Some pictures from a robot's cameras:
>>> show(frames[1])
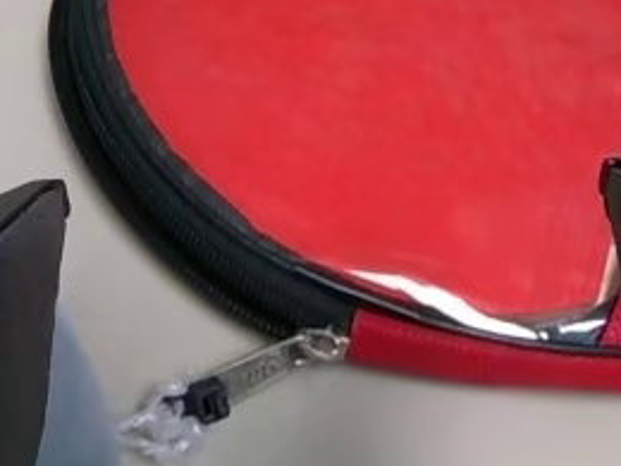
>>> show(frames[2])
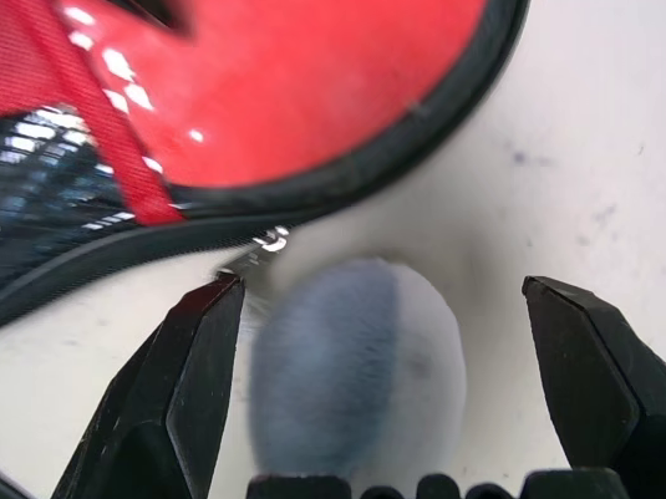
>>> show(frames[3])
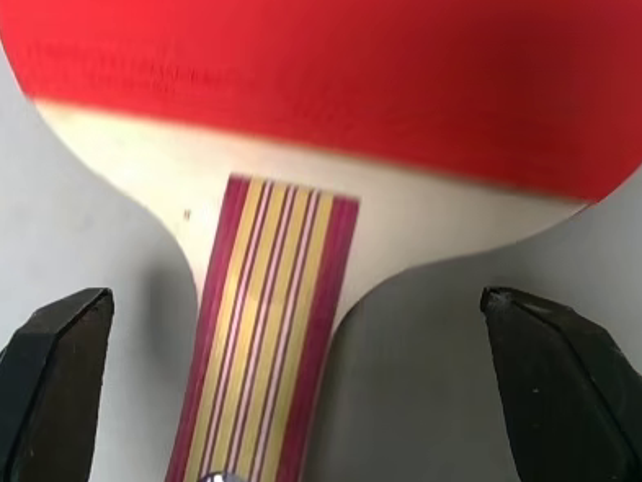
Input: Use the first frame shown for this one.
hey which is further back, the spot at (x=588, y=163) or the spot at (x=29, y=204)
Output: the spot at (x=588, y=163)
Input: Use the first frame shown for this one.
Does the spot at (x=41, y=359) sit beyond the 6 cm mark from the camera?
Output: yes
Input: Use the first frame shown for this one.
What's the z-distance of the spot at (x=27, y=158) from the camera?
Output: 23.3 cm
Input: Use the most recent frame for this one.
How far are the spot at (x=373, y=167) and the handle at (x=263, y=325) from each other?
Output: 3.6 cm
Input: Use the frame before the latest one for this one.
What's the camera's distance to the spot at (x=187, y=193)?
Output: 16.5 cm
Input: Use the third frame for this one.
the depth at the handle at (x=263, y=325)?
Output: 12.1 cm
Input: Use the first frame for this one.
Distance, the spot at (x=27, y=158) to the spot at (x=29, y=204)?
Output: 12.1 cm
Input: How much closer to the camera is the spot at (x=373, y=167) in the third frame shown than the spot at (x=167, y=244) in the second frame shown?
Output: 4.3 cm
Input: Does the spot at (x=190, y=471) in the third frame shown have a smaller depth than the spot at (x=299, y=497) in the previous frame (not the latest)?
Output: no
